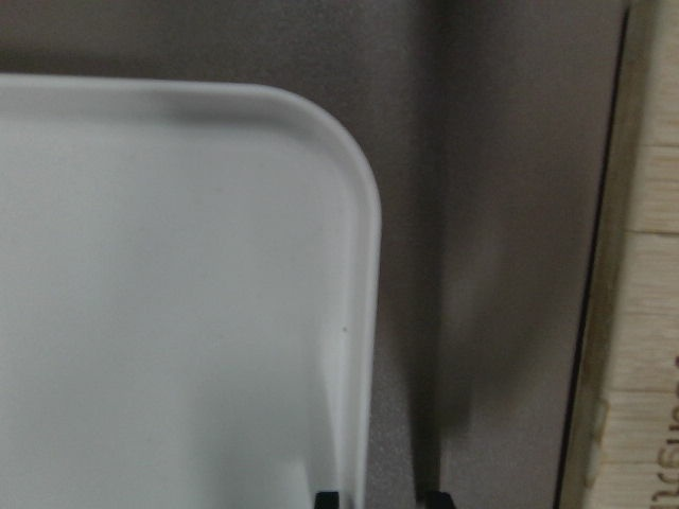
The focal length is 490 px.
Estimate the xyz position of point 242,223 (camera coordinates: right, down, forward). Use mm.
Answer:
(-29, -9, 142)

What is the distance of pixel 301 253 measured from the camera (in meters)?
0.14

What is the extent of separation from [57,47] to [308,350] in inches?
4.35

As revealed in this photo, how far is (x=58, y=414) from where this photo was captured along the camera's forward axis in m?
0.15

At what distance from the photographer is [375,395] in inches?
6.04

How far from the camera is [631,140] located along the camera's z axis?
0.13 meters

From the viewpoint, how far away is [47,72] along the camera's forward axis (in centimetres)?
13.4

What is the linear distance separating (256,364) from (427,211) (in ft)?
0.23

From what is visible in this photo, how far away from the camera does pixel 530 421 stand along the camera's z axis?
15.6 centimetres

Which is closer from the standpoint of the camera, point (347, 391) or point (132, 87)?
point (132, 87)

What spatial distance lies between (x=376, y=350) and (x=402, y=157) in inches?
2.32

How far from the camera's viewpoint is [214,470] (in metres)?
0.15

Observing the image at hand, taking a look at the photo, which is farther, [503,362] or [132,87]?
[503,362]

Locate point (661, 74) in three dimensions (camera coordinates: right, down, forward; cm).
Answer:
(8.2, -4.6, 12.5)

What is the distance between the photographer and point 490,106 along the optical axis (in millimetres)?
139

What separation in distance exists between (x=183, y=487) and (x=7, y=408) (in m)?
0.06

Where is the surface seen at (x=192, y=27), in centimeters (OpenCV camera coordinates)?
(-4.0, -6.2, 13.4)

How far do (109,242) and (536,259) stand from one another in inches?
4.94

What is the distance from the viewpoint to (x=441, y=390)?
0.15 meters

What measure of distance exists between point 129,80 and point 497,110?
0.337 feet
